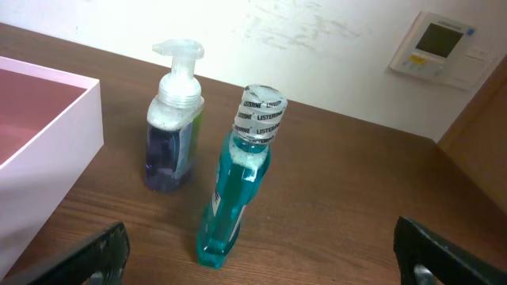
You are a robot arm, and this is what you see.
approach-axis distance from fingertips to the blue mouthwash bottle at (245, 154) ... 9.3 cm
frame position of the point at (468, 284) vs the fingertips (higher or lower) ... lower
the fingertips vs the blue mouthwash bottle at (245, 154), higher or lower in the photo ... lower
